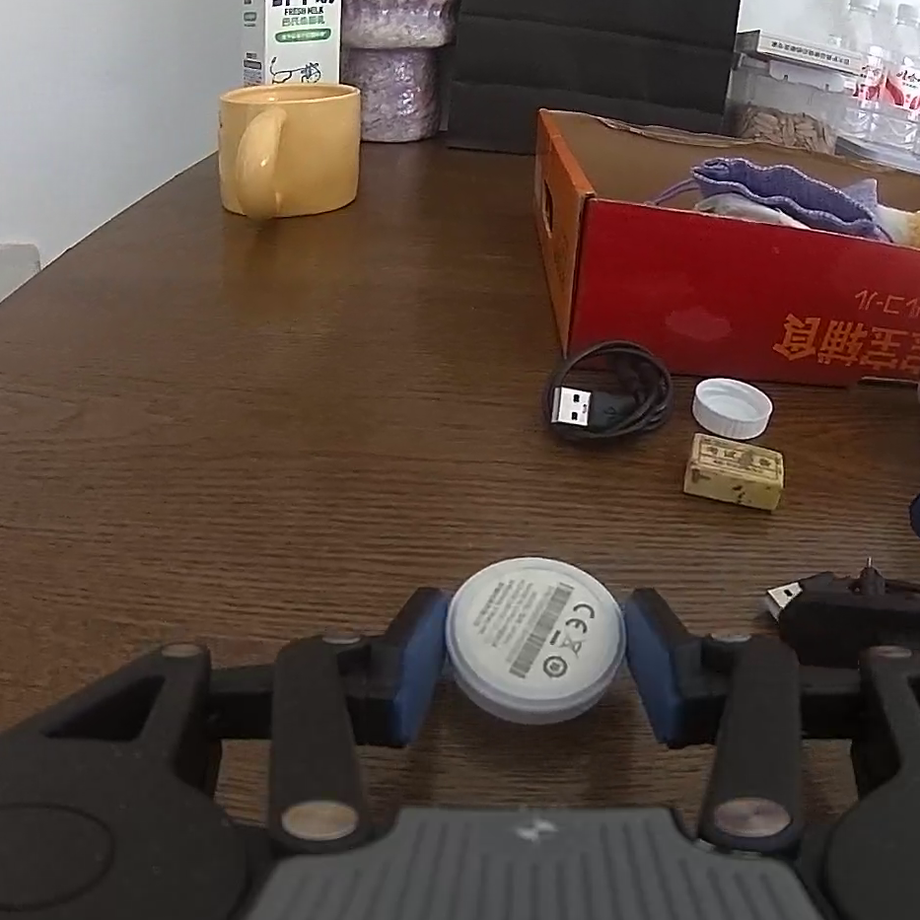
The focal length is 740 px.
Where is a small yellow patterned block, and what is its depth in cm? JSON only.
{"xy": [726, 470], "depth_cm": 22.9}
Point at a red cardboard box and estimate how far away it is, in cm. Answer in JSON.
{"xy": [720, 297], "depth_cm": 28.1}
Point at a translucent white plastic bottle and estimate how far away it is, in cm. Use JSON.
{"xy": [906, 88], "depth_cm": 67.3}
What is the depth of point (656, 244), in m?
0.268
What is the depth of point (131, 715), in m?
0.080
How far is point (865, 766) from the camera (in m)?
0.081
